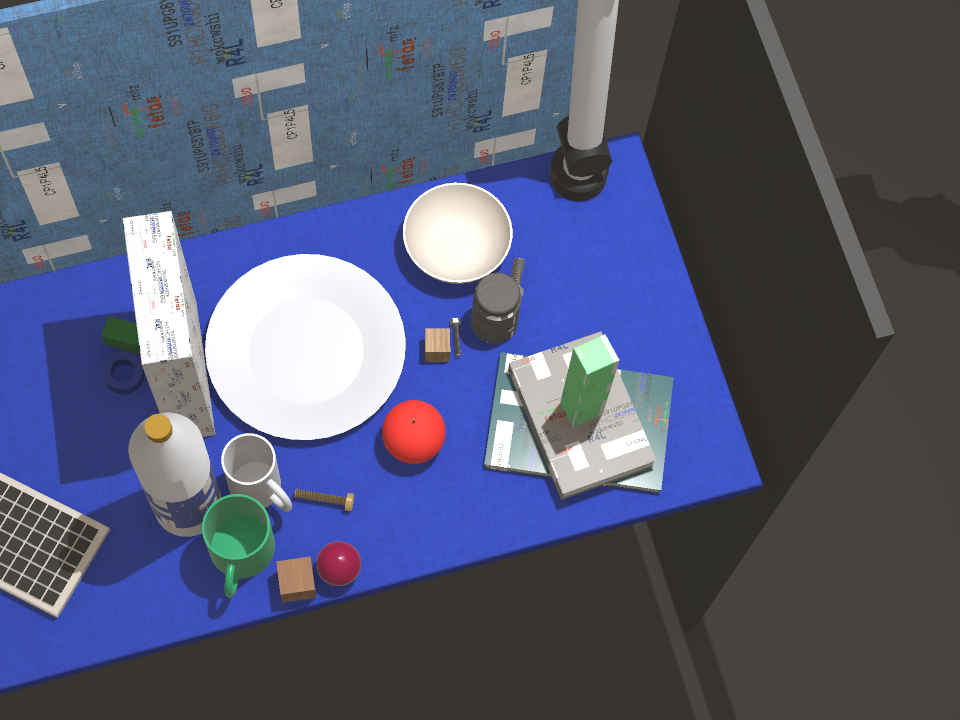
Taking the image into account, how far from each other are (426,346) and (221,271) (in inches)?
12.07

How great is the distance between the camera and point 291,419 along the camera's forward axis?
2398mm

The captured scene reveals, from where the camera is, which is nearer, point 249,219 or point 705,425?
point 705,425

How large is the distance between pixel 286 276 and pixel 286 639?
933 mm

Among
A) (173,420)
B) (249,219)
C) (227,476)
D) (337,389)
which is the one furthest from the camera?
(249,219)

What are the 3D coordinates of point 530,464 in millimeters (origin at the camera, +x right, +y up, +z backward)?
(66, -137, -2385)

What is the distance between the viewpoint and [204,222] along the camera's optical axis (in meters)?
3.039

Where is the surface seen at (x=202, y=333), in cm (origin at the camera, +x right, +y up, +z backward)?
(-37.3, 3.6, -245.0)

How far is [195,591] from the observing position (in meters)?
2.323

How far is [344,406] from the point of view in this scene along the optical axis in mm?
2410

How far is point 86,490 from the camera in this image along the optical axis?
2.365 metres

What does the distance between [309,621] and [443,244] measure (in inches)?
37.60

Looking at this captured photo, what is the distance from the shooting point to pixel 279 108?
2.759 metres

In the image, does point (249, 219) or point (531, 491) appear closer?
point (531, 491)

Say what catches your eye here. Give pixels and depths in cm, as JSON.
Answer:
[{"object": "bottle", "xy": [174, 471], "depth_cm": 212.2}, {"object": "block", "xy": [437, 345], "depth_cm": 241.7}]

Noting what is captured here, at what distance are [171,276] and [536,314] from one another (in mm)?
544

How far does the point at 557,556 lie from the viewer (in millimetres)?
3252

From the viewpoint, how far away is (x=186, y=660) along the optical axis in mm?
3159
